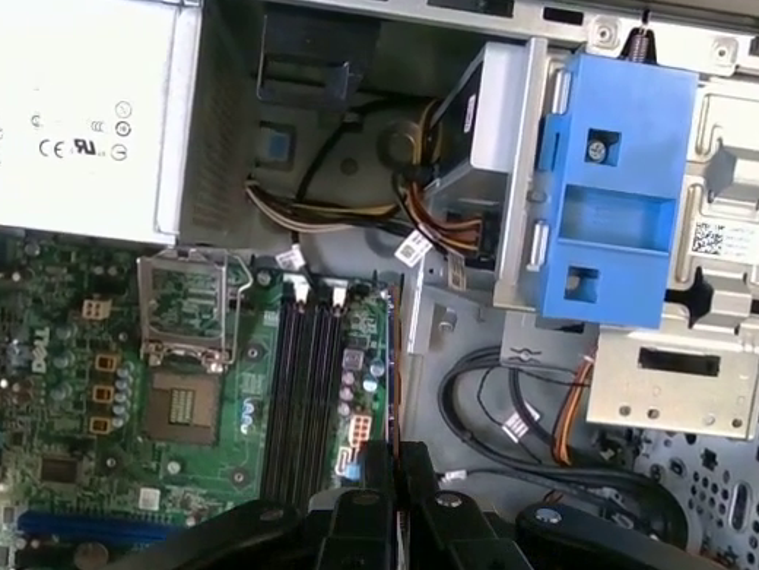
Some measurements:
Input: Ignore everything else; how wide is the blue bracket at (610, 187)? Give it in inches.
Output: 1.8
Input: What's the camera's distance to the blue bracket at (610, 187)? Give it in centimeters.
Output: 17.9
